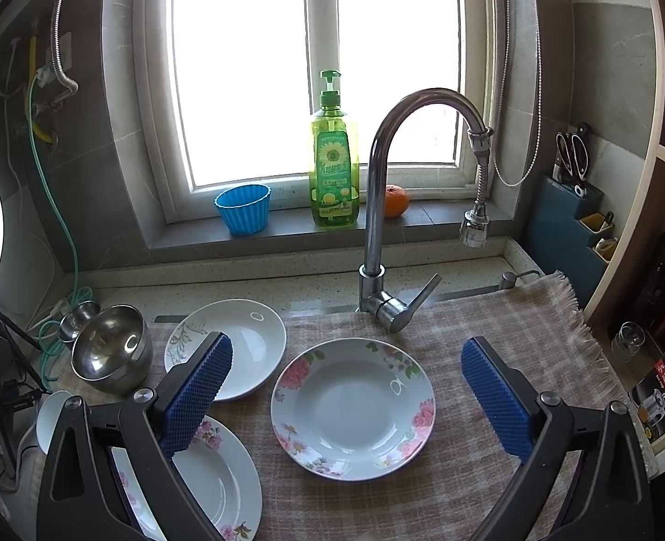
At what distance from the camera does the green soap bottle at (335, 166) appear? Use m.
0.461 m
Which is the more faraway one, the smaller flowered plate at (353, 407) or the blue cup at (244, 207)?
the blue cup
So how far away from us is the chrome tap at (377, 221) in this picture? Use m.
0.344 m
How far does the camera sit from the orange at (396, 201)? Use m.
0.523 m
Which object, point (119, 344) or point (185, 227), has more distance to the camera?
point (185, 227)
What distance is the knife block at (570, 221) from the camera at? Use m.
0.385 m
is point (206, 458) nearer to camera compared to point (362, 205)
yes
